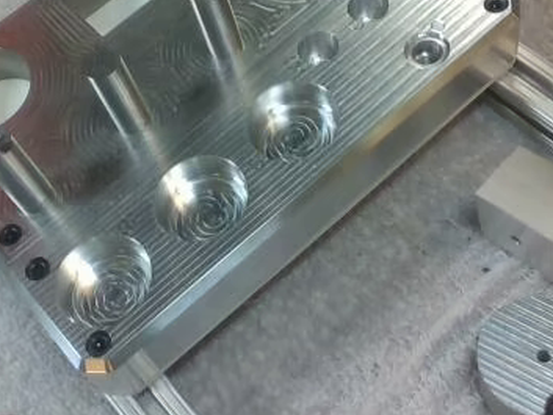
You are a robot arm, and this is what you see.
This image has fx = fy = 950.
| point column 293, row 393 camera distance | 41 cm |
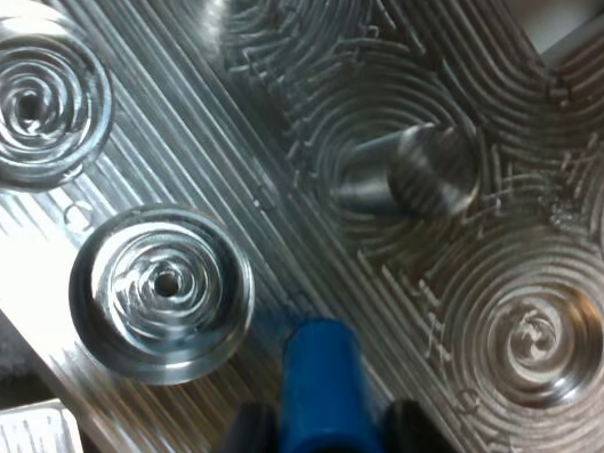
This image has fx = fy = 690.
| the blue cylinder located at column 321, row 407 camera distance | 10 cm |
